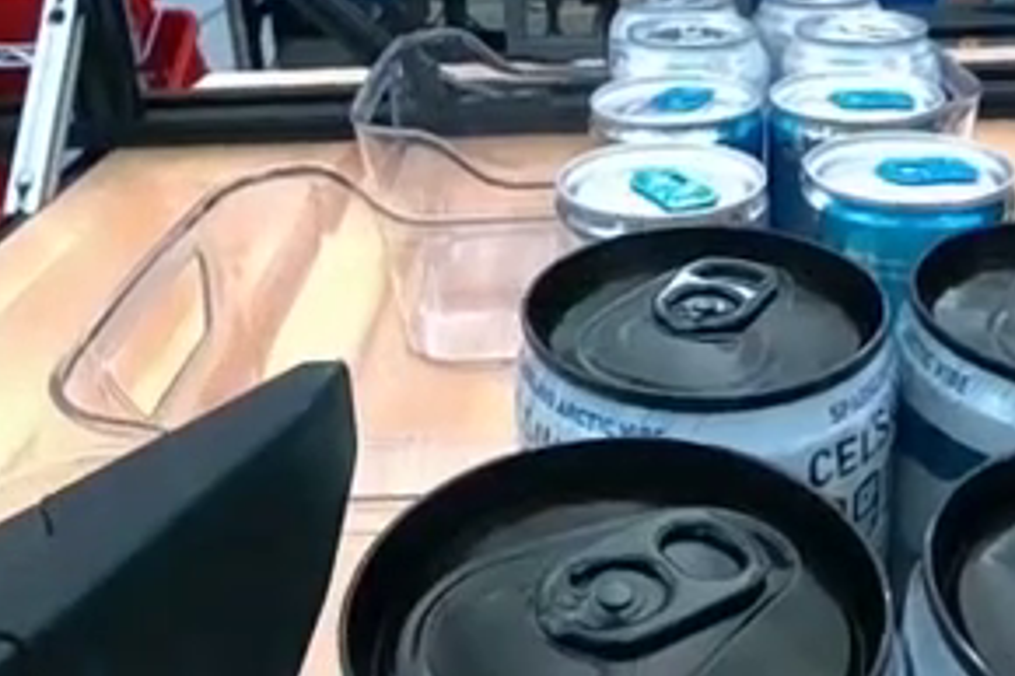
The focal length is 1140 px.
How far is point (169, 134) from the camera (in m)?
0.787
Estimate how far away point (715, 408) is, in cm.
15.3
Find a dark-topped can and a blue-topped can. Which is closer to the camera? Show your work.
Dark-topped can: at (621, 656), depth ≈ 11.6 cm
Blue-topped can: at (652, 110), depth ≈ 33.9 cm
Depths: 11.6 < 33.9
Closer: dark-topped can
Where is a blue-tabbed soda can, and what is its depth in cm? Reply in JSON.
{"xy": [901, 187], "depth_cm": 27.4}
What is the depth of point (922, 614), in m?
0.125
